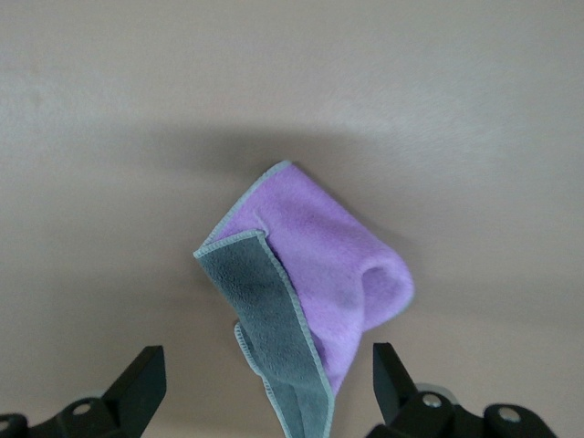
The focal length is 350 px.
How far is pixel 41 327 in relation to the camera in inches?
11.91

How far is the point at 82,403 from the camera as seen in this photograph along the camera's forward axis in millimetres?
105

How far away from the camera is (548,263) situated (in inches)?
9.95

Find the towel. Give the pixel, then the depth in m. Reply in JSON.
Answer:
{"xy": [306, 306], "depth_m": 0.251}

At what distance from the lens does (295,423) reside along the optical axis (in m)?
0.29

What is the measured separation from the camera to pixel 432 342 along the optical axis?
0.27 metres

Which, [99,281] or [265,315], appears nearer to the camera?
[265,315]

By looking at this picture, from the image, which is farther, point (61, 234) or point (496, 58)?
point (61, 234)

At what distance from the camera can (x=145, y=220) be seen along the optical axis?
0.28 meters

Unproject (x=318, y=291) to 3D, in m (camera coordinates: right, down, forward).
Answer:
(0.016, 0.049, 0.245)

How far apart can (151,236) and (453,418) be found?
0.25m

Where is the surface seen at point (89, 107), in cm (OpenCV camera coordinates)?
(-15.5, -8.6, 26.5)

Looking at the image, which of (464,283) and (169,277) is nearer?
(464,283)

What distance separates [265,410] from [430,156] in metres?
0.24

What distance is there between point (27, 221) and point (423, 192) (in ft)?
1.03

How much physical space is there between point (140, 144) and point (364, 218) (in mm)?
179

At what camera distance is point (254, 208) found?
0.827 feet

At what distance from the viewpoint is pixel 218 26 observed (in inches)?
9.61
